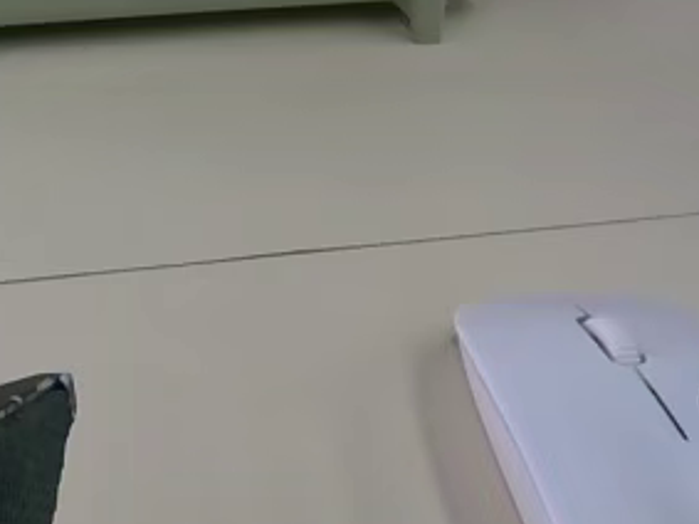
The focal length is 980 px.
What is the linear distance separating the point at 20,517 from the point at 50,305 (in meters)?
0.142

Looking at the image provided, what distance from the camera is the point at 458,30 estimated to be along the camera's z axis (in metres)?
0.345

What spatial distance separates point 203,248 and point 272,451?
6.8 centimetres

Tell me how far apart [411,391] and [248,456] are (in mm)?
38

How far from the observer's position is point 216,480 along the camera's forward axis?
7.15 inches

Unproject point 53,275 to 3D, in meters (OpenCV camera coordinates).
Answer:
(-0.070, 0.003, 0.228)

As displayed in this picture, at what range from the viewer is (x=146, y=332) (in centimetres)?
21.4

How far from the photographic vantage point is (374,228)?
0.250m

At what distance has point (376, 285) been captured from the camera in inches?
9.13

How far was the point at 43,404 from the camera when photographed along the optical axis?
9.2 cm

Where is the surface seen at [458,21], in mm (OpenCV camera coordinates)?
(38, -84, 350)

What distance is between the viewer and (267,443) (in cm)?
19.0

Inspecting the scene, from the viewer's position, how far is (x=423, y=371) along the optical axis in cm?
20.9

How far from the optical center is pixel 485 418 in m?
0.190

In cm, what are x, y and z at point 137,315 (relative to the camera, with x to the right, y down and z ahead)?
(-4.8, 1.2, 21.9)
